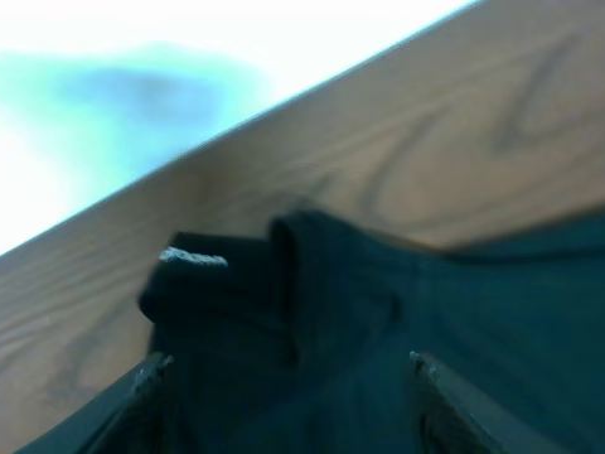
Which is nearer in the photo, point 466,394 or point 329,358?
point 466,394

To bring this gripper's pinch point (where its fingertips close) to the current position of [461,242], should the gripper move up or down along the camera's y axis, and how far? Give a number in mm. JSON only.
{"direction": "up", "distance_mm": 24}

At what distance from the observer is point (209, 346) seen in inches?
9.21

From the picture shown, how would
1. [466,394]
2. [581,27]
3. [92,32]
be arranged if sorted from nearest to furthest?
[466,394]
[92,32]
[581,27]

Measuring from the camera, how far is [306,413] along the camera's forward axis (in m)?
0.219

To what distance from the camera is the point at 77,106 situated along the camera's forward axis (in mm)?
261

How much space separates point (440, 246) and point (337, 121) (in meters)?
0.108

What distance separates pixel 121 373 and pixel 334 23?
25.9 centimetres

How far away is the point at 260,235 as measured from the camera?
0.841 feet

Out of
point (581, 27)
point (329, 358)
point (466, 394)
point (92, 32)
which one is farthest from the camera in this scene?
point (581, 27)

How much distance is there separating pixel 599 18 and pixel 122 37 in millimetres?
333

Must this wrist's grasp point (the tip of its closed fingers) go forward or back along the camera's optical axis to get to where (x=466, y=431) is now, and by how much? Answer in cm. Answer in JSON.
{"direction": "back", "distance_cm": 2.9}

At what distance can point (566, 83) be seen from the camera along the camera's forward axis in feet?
0.923

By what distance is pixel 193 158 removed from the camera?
279 millimetres

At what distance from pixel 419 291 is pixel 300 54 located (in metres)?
0.176

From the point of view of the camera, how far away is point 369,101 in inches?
11.28

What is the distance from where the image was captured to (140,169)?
275 mm

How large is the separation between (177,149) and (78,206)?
76 mm

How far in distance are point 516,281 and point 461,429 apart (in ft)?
0.636

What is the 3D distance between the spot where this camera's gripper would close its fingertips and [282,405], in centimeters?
14.1

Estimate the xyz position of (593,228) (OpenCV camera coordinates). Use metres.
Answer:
(0.172, 0.001, 0.245)

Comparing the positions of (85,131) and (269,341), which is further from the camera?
(85,131)

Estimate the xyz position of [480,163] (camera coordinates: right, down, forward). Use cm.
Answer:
(11.4, -4.1, 26.5)

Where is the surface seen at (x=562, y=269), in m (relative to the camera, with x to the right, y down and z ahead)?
(0.149, 0.024, 0.237)

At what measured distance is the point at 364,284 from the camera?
24.2 cm

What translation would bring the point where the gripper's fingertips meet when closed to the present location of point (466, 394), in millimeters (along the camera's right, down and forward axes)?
(33, -4, -20)

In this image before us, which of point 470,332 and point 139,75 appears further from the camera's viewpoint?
point 139,75
